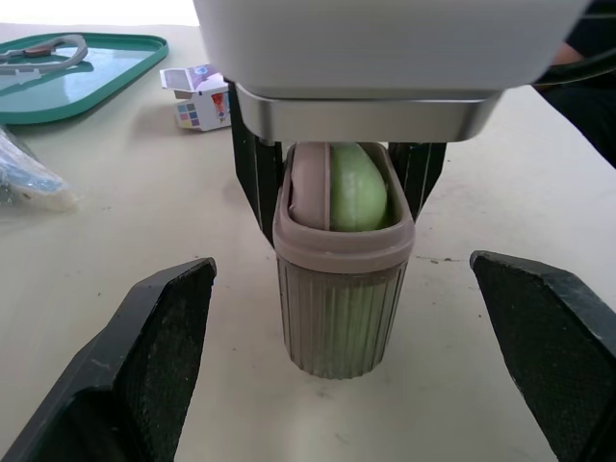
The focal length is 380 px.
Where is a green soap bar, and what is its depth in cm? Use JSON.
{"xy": [358, 202], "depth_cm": 10.1}
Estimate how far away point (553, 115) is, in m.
0.340
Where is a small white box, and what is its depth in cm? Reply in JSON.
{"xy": [199, 86], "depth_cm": 29.2}
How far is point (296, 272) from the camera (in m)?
0.106
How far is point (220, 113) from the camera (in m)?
0.306
